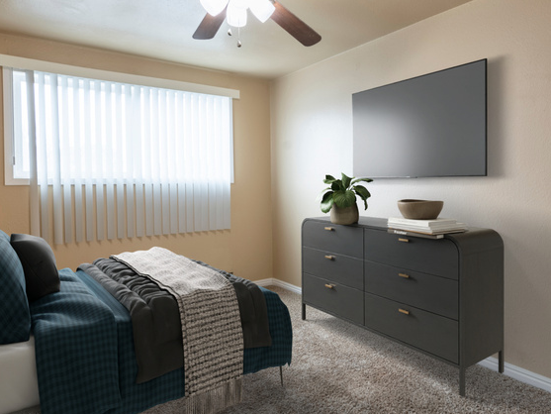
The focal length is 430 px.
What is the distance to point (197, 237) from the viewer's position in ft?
15.4

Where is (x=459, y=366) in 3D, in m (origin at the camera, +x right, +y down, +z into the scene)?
(1.05, 0.91, 2.33)

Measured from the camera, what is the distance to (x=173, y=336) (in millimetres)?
2108

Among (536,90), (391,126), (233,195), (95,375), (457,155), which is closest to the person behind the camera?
(95,375)

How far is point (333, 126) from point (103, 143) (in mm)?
2102

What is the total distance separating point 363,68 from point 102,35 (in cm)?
216

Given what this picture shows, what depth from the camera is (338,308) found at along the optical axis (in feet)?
10.8

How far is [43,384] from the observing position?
73.4 inches

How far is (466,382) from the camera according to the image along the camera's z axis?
250 centimetres

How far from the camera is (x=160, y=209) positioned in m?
4.45

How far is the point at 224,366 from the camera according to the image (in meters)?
2.22

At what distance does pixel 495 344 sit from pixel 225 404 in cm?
161

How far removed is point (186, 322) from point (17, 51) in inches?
117

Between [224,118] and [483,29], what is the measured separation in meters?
2.90

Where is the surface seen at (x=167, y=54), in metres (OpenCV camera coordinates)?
(-0.97, -1.44, 4.17)

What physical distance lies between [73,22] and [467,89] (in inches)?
115

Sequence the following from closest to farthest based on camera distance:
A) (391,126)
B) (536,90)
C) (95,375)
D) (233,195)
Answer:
(95,375) < (536,90) < (391,126) < (233,195)

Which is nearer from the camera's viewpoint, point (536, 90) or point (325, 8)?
point (536, 90)

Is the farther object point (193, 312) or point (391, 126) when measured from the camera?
point (391, 126)

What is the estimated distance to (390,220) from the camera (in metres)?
2.76

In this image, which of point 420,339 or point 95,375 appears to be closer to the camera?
point 95,375

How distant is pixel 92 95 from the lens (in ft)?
13.4

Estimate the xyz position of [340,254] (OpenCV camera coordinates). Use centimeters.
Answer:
(51, 35, 322)
